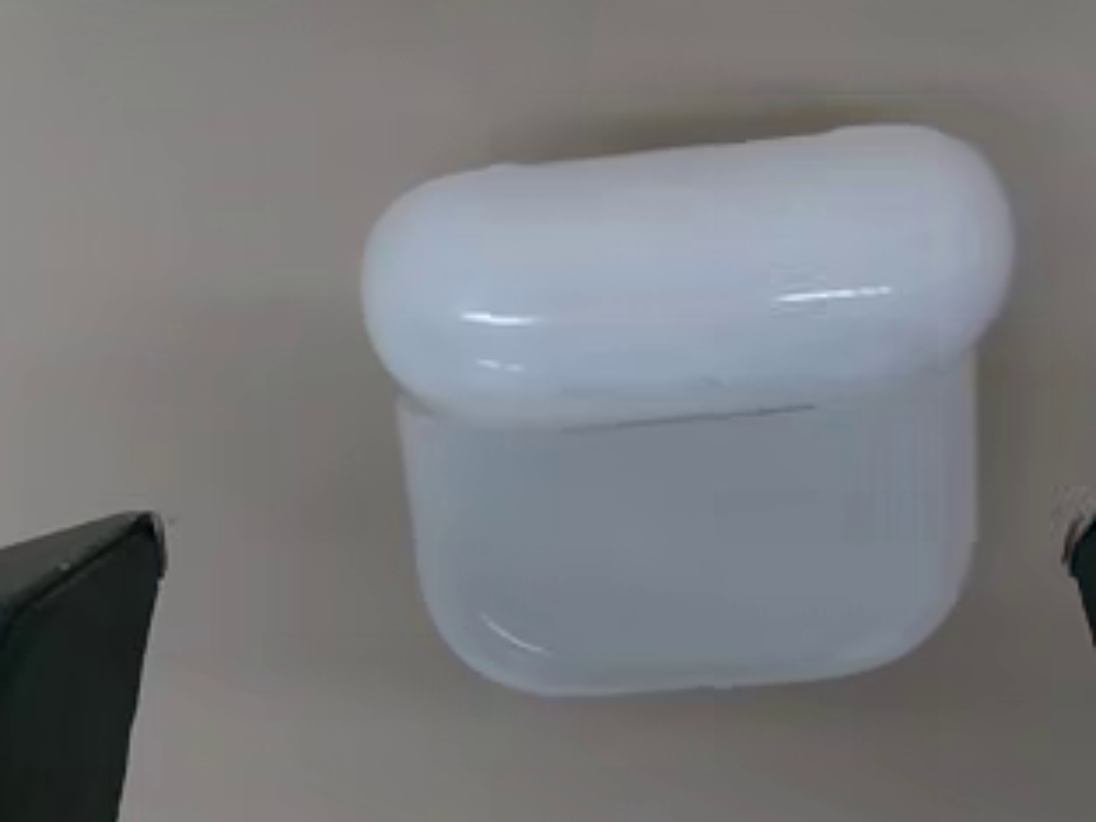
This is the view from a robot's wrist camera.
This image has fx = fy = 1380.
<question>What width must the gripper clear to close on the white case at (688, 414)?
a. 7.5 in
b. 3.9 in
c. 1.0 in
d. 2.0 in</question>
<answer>d</answer>
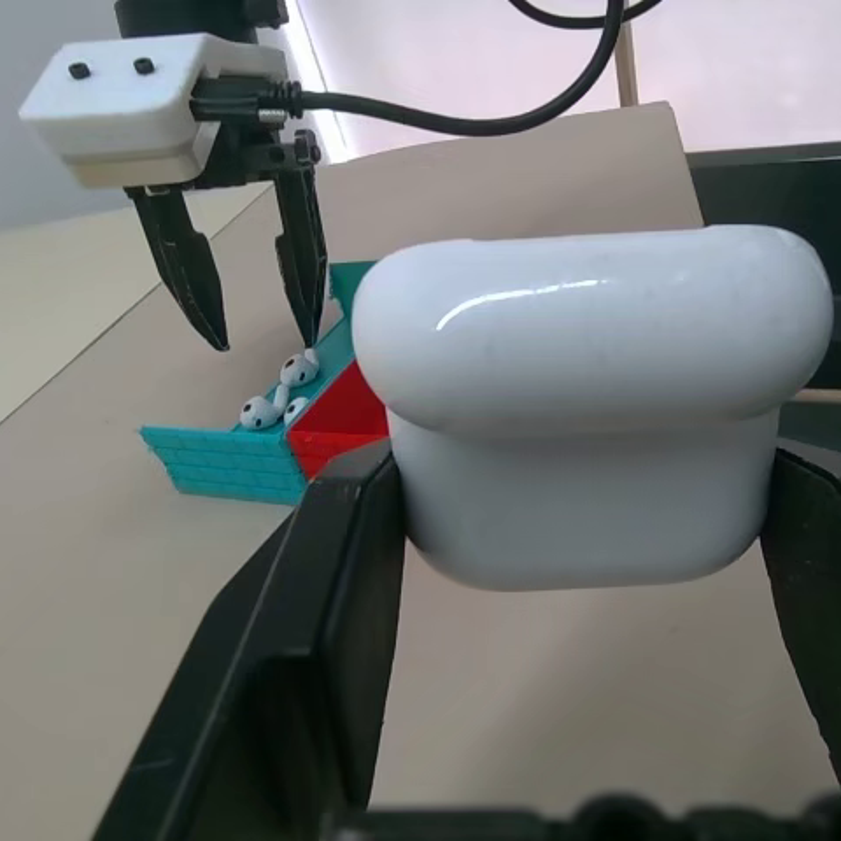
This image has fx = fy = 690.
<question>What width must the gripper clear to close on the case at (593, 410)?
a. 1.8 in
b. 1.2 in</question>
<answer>a</answer>
